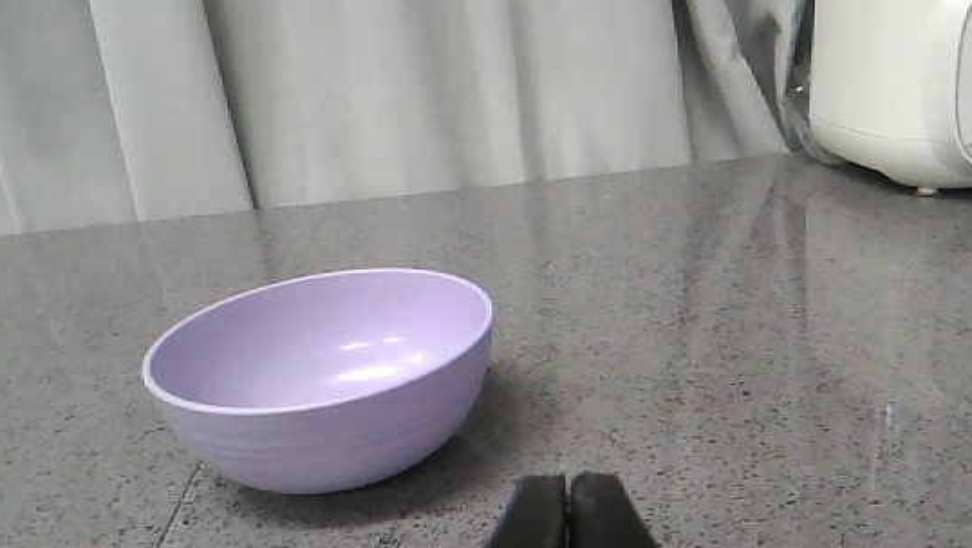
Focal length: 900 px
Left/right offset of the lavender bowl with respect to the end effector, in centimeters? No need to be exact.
left 11 cm
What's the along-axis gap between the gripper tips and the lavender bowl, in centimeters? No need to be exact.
27 cm
